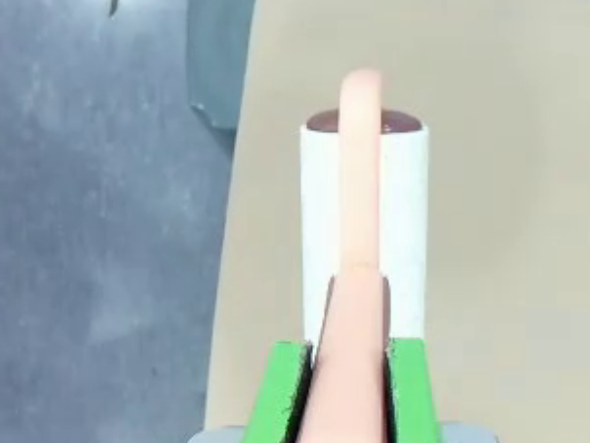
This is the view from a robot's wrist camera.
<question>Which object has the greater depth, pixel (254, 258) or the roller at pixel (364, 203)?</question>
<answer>pixel (254, 258)</answer>
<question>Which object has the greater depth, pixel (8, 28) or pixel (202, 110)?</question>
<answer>pixel (8, 28)</answer>
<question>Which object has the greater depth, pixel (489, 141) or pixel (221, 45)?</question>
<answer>pixel (221, 45)</answer>
